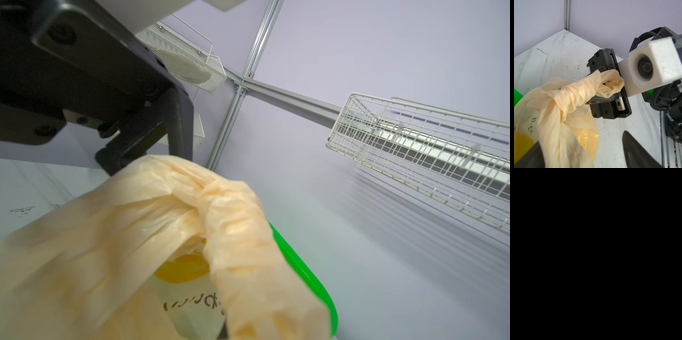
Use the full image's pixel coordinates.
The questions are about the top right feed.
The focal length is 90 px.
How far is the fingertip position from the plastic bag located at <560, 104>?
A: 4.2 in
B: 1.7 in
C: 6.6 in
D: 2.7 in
B
